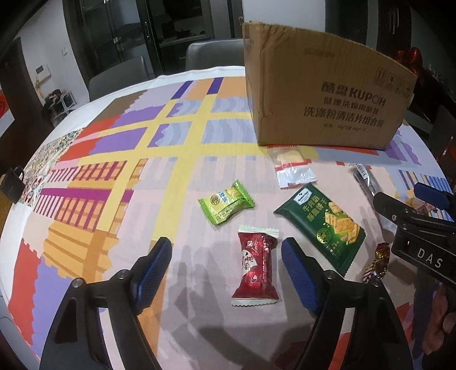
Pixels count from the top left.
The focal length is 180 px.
quick q: the dark green cracker pack or the light green packet at pixel column 227, row 205, which is smaller in real life? The light green packet
The dark green cracker pack stays put; if you carried the light green packet at pixel column 227, row 205 there, would you move it right or left across the image? Right
On screen, relative to the light green packet at pixel column 227, row 205, is the red snack packet at pixel column 256, row 270 up or down? Down
If the red snack packet at pixel column 256, row 270 had to go to where the dark green cracker pack at pixel column 322, row 228 is, what would the move be in the camera's left/right, up/down and forward/back directions? [centimetres] 6.3 cm right, 2.5 cm up, 2.0 cm forward
